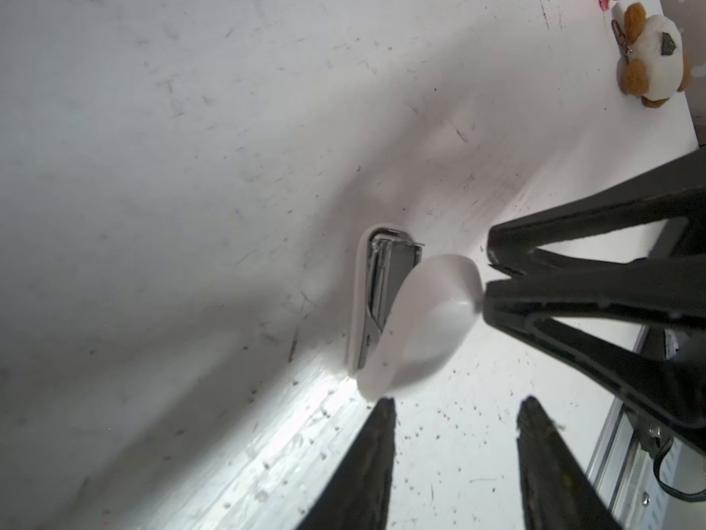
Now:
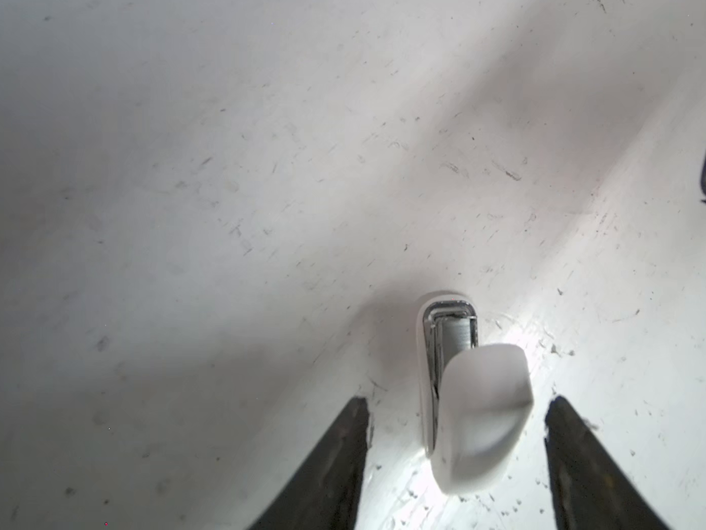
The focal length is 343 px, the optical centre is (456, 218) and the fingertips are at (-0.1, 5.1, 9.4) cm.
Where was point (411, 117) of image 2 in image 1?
[384, 45]
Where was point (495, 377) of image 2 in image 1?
[457, 284]
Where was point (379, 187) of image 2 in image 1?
[343, 100]
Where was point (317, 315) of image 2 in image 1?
[252, 211]
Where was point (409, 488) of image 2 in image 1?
[323, 408]
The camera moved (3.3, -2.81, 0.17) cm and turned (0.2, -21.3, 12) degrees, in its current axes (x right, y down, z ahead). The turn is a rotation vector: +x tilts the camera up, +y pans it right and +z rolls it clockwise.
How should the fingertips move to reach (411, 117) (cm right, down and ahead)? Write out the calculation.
Same point in image 1: (384, 45)
Lens distortion: small
Without the rotation = (384, 45) rotated by (-0.2, 21.3, -12) degrees = (479, 56)
Shift in x = 479 − 411 = 68 px
Pixels from centre = 479 − 456 = 23 px
Depth = (focal length × move right − pixels from centre × move ahead) / shift = (343 × 3.3 − 23 × 0.17) / 68 = (1131.9 − 3.91) / 68 = 1127.99 / 68 = 16.6 cm
Right of the camera ≈ -2.2 cm
Down from the camera ≈ -4.5 cm
Offset = (right, down, depth) − fingertips = (-2.2, -4.5, 16.6) − (-0.1, 5.1, 9.4) = (-2.1, -9.6, 7.2) cm
Between the fingers? no
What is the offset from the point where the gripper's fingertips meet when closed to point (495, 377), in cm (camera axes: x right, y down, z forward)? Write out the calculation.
Same point in image 1: (457, 284)
Lens distortion: small
Without the rotation = (457, 284) rotated by (-0.2, 21.3, -12) degrees = (606, 275)
Shift in x = 606 − 495 = 111 px
Pixels from centre = 606 − 456 = 150 px
Depth = (focal length × move right − pixels from centre × move ahead) / shift = (343 × 3.3 − 150 × 0.17) / 111 = (1131.9 − 25.5) / 111 = 1106.4 / 111 = 10.0 cm
Right of the camera ≈ 1.2 cm
Down from the camera ≈ 4.3 cm
Offset = (right, down, depth) − fingertips = (1.2, 4.3, 10.0) − (-0.1, 5.1, 9.4) = (1.3, -0.8, 0.6) cm
Between the fingers? maybe
